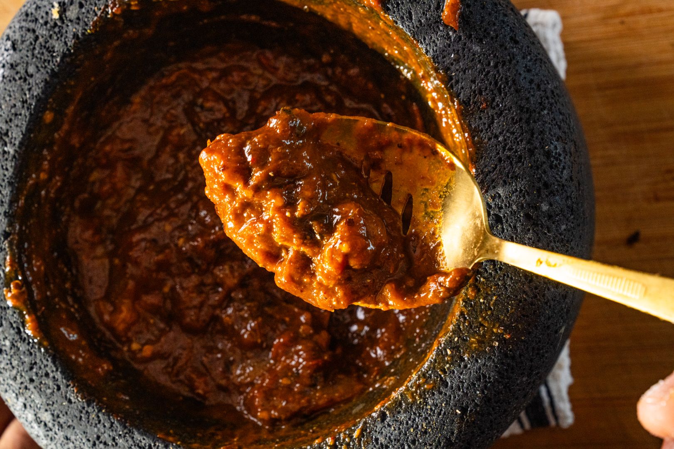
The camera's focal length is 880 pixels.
Q: Could you tell me the width of the spoon slot @ [407, 215]?
A: Somewhere near 0.3 cm.
Q: From the camera, how far is the slotted spoon head @ [419, 187]?
A: The camera is 27.1 cm from the slotted spoon head @ [419, 187].
